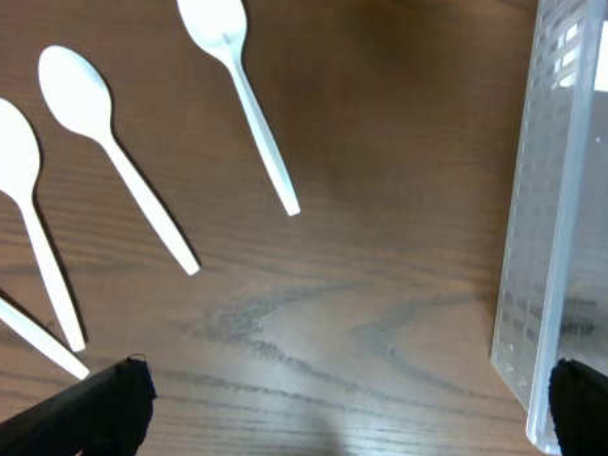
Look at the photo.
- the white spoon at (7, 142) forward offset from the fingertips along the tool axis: 19.4cm
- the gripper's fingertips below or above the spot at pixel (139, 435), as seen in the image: Above
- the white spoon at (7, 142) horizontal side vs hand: Left
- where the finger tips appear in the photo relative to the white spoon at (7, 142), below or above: Below
